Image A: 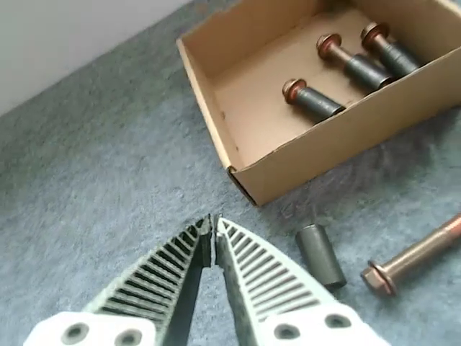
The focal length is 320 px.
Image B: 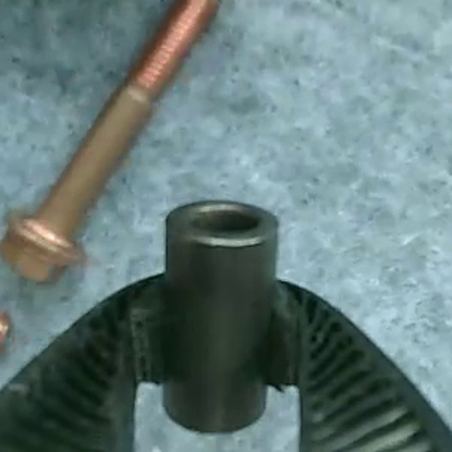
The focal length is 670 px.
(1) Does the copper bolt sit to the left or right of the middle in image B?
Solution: left
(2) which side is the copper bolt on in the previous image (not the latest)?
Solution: right
